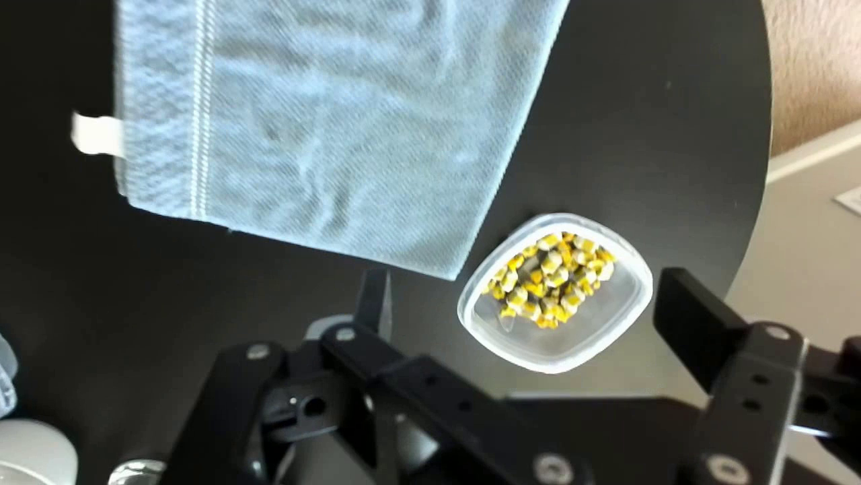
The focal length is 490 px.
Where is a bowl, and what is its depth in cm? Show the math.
Position in the image: (554, 292)
Edges: (496, 354), (616, 234)
Size in the image = √((616 − 496)² + (354 − 234)²) = 170 px
True size ≈ 17.3 cm
Depth = focal length × true size / size in the image = 490 × 17.3 / 170 = 49.9 cm
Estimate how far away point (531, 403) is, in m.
0.095
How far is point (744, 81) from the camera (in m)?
0.443
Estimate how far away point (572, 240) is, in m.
0.508
